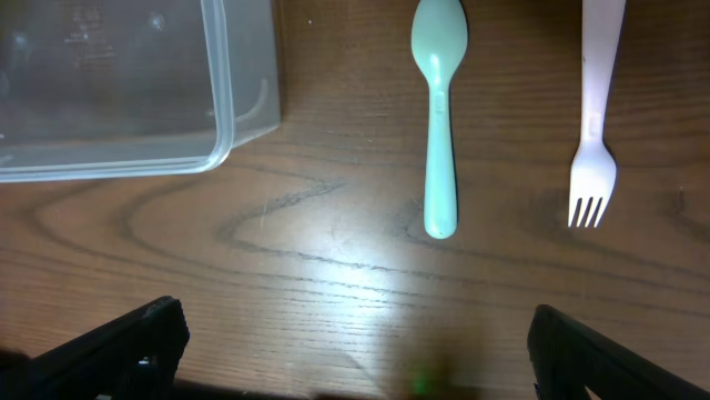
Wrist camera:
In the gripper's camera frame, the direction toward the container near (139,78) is up.
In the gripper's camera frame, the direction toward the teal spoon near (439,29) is up.
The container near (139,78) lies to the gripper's left.
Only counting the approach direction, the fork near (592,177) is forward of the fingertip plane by 13.7 cm.
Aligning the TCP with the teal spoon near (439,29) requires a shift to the right.
